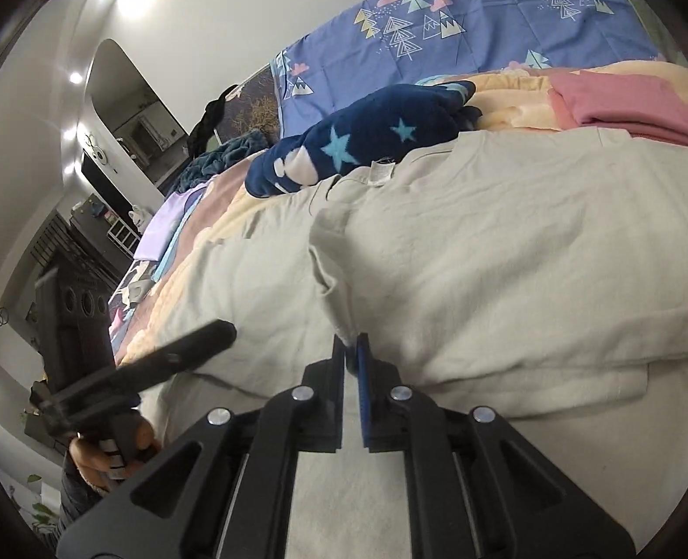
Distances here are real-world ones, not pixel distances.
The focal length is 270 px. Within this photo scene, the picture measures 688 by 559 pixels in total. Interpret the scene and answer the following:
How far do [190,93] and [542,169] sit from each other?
1927 millimetres

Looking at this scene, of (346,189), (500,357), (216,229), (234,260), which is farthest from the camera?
(216,229)

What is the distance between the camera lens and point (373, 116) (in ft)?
0.801

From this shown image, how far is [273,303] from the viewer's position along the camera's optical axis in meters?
0.191

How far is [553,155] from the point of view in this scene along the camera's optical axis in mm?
122

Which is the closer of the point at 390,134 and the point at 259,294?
the point at 259,294

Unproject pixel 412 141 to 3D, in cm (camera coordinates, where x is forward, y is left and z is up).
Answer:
(23.3, -6.7, 13.5)

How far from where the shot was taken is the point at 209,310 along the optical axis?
0.245 metres

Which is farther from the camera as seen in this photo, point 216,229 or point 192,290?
point 216,229

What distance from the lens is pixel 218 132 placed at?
1.187m

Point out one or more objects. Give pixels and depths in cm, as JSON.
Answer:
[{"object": "navy star-patterned blanket", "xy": [368, 140], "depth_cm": 26.3}]

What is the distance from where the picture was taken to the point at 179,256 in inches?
24.94

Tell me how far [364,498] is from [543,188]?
0.181 m

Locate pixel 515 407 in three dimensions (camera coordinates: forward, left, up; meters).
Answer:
(0.077, -0.064, -0.048)

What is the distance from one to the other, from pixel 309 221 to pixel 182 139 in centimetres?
402.3

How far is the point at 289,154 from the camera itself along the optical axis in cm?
35.5

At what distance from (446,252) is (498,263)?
3.0cm

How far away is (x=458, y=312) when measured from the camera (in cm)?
11.2
